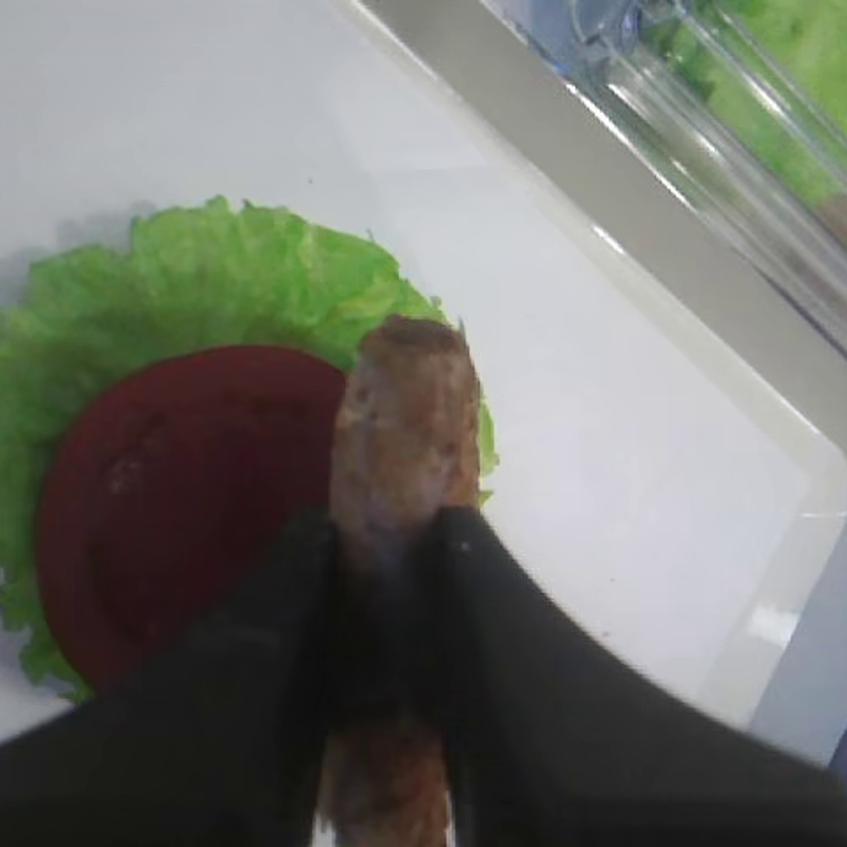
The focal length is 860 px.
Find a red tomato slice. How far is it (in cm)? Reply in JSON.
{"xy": [173, 496], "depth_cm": 17.4}
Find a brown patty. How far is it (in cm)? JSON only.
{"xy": [413, 443], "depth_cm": 11.6}
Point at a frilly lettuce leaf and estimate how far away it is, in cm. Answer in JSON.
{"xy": [173, 283], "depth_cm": 18.0}
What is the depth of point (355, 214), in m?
0.221
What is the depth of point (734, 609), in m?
0.270
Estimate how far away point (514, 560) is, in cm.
10.1
